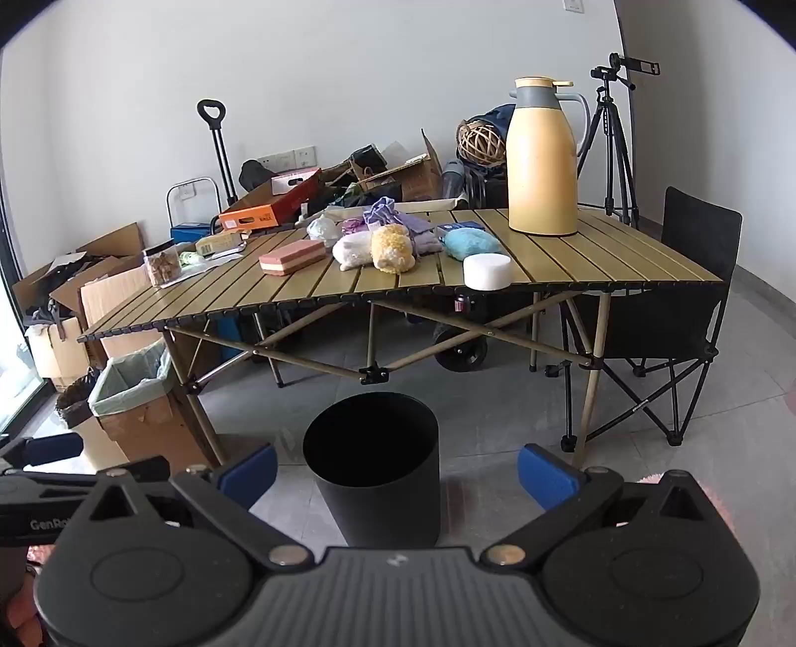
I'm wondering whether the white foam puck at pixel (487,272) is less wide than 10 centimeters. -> yes
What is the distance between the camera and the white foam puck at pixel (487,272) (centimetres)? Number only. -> 43.1
